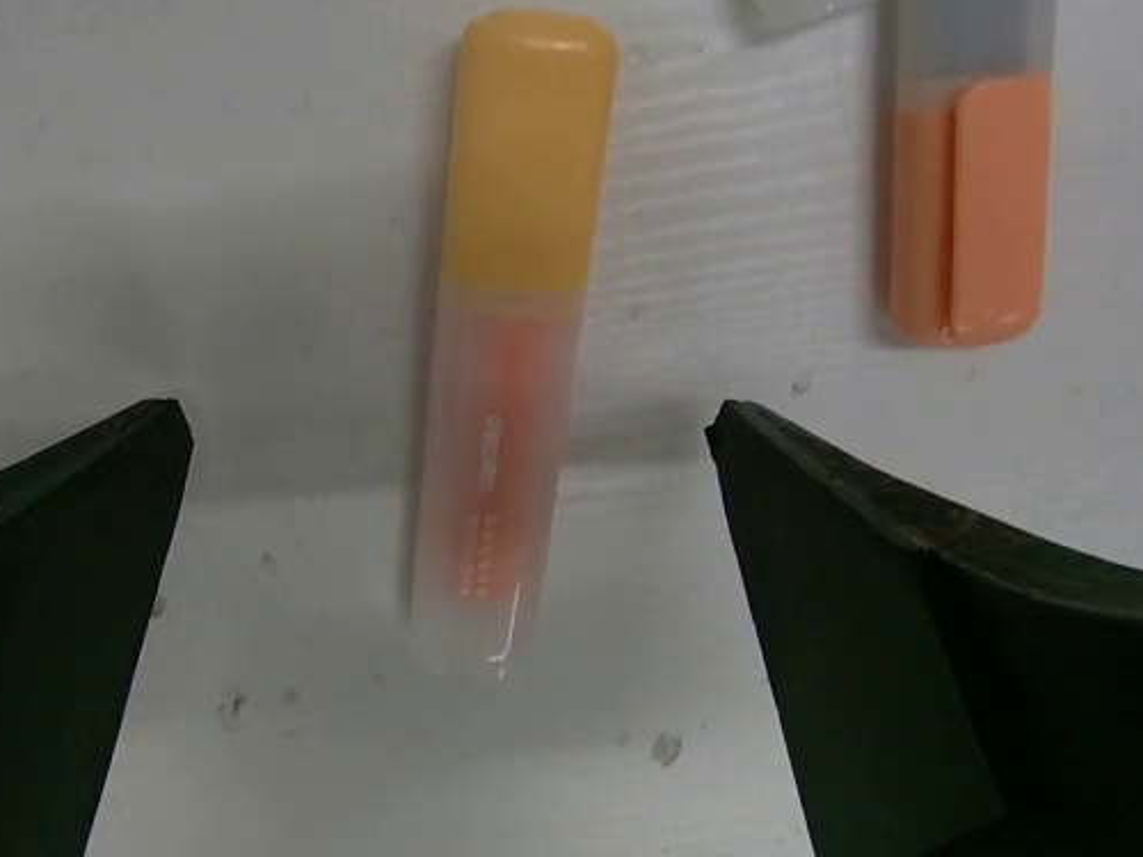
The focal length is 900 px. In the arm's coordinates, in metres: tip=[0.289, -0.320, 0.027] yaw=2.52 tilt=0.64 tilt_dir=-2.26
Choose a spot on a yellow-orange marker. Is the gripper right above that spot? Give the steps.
Yellow-orange marker: pixel (536, 69)
Going straight down, the gripper lands at: (448, 412)
Error right in the picture ~ 0.014 m
Error up in the picture ~ 0.056 m
Picture right, in the arm's axes = (cos(yaw), sin(yaw)) = (cos(2.52), sin(2.52)) = (-0.813, 0.582)
Picture up, in the arm's axes = (-sin(yaw), cos(yaw)) = (-0.582, -0.813)
Move = error right * picture right + error up * picture up = 0.014 * (-0.813, 0.582) + 0.056 * (-0.582, -0.813) = (-0.044, -0.037) m
Target = tip + move = (0.289, -0.320) + (-0.044, -0.037) = (0.245, -0.357) m
Length of the move = sqrt((-0.044)**2 + (-0.037)**2) = 0.057 m
Lined up (within 0.02 m)? 0.057 >= 0.02, so no
